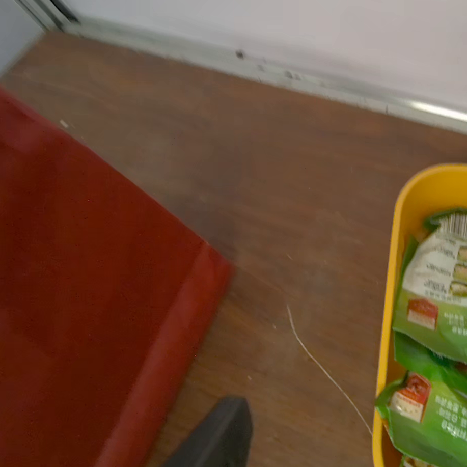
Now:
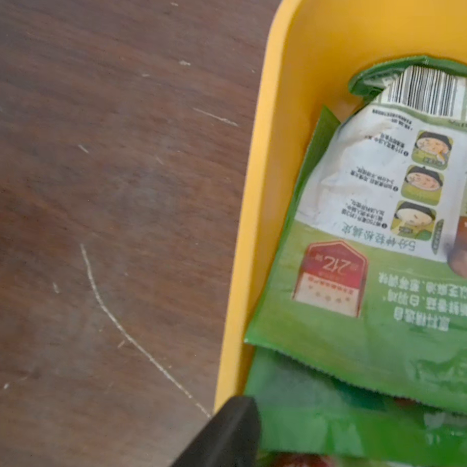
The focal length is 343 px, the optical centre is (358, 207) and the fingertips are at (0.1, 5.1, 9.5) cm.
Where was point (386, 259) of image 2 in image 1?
[446, 306]
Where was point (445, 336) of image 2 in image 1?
out of view
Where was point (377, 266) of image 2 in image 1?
[442, 309]
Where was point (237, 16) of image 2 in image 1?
[363, 190]
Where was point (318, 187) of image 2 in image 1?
[411, 273]
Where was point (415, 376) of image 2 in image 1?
[464, 354]
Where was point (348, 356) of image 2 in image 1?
[429, 341]
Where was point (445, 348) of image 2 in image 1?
out of view
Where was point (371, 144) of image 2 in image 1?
[436, 253]
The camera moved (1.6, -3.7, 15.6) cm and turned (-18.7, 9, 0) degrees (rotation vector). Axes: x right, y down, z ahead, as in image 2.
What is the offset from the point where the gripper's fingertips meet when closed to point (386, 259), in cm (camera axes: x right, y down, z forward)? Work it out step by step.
In image 1: (446, 306)
Lens distortion: small, but non-square pixels can throw off triangulation
Estimated depth ≈ 12.5 cm
Right of the camera = (x − centre x) × depth ÷ focal length = (386 − 358) × 12.5 ÷ 343 = 1.0 cm
Down from the camera = (y − centre y) × depth ÷ focal length = (259 − 207) × 12.5 ÷ 343 = 1.9 cm
From the fingertips = (right, down, depth) − fingertips = (1.0, 1.9, 12.5) − (0.1, 5.1, 9.5) = (0.9, -3.2, 3.0) cm
Would the fingertips close on that exact spot? no
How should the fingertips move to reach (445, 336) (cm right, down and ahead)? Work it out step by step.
In image 1: out of view, so can't triangulate
Estimated depth ≈ 11.3 cm
Right of the camera ≈ 2.9 cm
Down from the camera ≈ 4.0 cm
From the fingertips = (right, down, depth) − fingertips = (2.9, 4.0, 11.3) − (0.1, 5.1, 9.5) = (2.8, -1.1, 1.8) cm
Would the fingertips close on that exact spot? no
